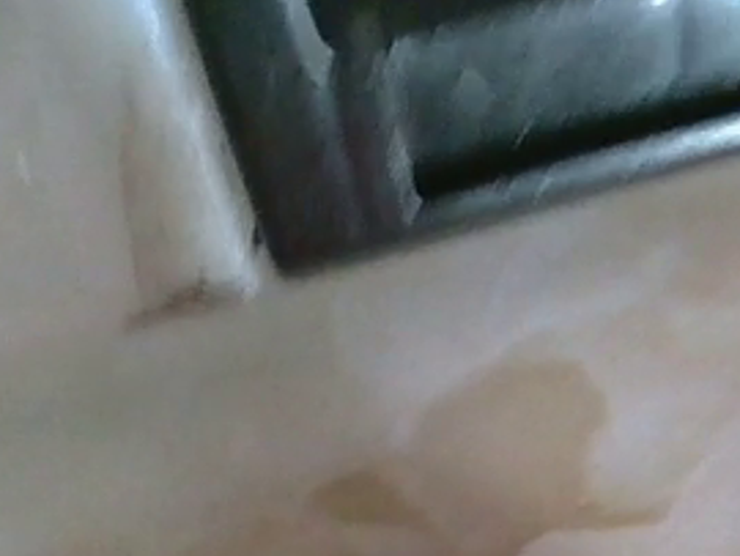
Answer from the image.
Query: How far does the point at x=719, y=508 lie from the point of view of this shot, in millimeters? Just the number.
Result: 139
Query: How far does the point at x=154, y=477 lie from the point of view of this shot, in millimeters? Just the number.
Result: 139
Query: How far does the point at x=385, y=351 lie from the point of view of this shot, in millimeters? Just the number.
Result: 141
